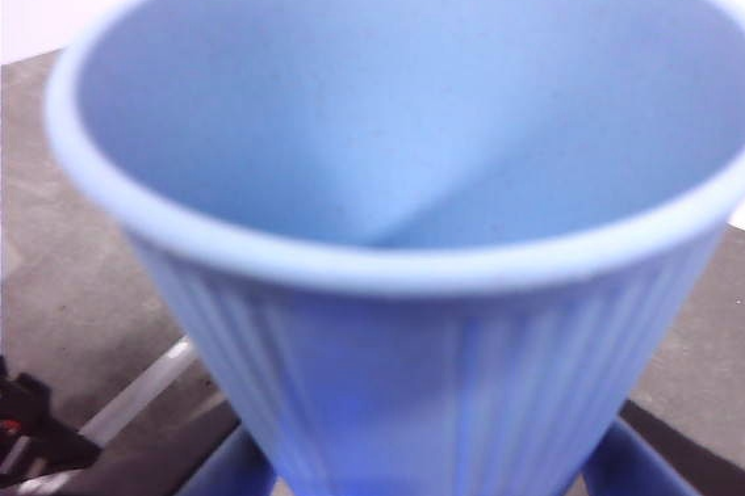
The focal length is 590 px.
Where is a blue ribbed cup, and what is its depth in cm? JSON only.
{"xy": [425, 196], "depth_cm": 11.8}
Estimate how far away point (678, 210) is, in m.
0.051
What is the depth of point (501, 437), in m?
0.066
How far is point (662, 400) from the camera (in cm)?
50.2
